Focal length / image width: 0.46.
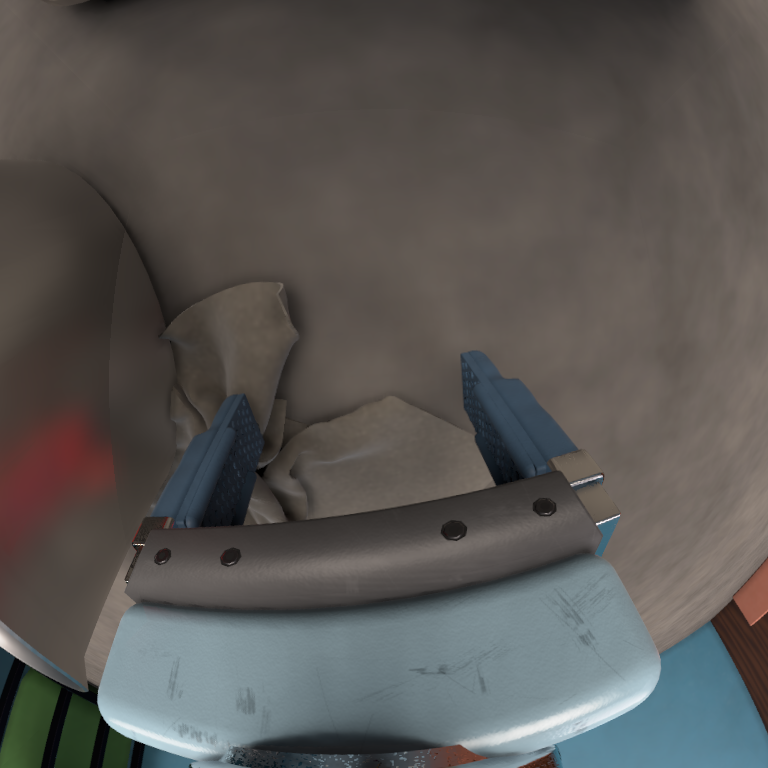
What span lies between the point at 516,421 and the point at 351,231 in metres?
0.105

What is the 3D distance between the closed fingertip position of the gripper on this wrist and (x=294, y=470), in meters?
0.070

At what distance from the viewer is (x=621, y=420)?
0.681 ft

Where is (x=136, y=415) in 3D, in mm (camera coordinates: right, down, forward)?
(-105, 13, 123)

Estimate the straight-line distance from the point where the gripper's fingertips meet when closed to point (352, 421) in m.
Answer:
0.031

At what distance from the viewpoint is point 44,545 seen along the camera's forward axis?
0.060 meters

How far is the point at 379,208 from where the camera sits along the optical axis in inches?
5.50

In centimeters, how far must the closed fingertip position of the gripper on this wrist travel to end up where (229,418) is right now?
5.5

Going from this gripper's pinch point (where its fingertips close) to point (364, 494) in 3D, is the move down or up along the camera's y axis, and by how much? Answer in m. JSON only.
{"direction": "down", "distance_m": 0.063}

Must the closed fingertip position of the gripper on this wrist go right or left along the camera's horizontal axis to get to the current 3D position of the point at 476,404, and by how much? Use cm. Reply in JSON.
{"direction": "right", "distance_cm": 4.8}

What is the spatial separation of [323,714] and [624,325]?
0.223 metres

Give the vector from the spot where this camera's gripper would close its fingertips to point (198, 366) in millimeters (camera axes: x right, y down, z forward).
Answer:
(-84, -16, 12)

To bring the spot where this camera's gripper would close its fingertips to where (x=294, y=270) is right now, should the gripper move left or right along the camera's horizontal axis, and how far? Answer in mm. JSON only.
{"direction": "left", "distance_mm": 28}

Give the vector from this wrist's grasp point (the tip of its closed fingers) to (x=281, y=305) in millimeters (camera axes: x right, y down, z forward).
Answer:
(-31, -41, -11)

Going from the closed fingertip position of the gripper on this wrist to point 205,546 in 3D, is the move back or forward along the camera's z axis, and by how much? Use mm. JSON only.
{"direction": "back", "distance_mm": 92}

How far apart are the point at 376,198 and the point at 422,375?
0.090m

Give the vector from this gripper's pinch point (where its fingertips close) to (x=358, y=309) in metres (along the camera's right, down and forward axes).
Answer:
(0.000, -0.042, 0.008)

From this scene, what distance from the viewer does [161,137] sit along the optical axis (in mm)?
111

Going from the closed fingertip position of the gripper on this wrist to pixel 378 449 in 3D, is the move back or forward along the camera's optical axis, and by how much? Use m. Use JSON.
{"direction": "forward", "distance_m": 0.042}

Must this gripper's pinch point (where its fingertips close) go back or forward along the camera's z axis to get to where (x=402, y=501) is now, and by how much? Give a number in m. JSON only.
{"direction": "forward", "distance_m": 0.066}
